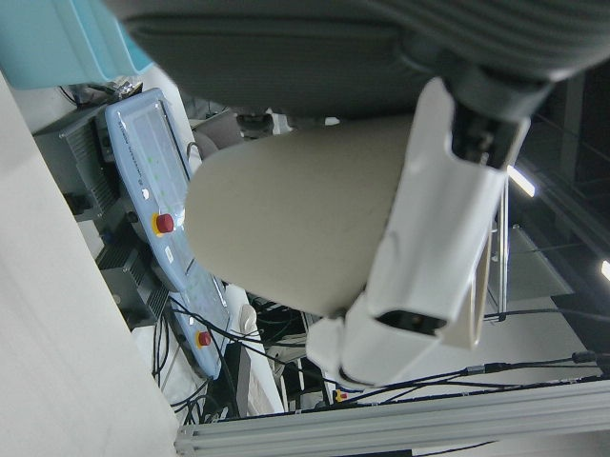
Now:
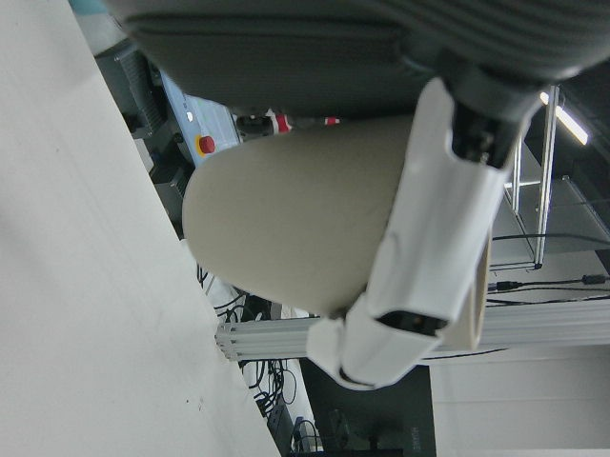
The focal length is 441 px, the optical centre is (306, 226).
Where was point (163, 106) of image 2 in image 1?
[116, 183]
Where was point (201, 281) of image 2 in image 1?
[158, 373]
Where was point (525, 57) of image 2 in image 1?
on the gripper
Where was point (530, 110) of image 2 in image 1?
on the gripper
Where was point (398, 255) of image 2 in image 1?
moved
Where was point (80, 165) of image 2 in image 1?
[9, 265]
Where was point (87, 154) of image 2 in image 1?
[19, 251]
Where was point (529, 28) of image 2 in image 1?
on the gripper
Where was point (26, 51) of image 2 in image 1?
out of view
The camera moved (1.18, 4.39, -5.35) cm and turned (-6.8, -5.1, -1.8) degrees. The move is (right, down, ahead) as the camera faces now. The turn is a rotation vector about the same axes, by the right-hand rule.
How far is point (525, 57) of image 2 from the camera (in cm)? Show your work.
In image 1: it moves with the camera, so can't triangulate
Depth by eye: about 6.0 cm
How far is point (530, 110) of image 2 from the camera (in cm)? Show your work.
In image 1: it moves with the camera, so can't triangulate
Depth by eye: about 7.2 cm
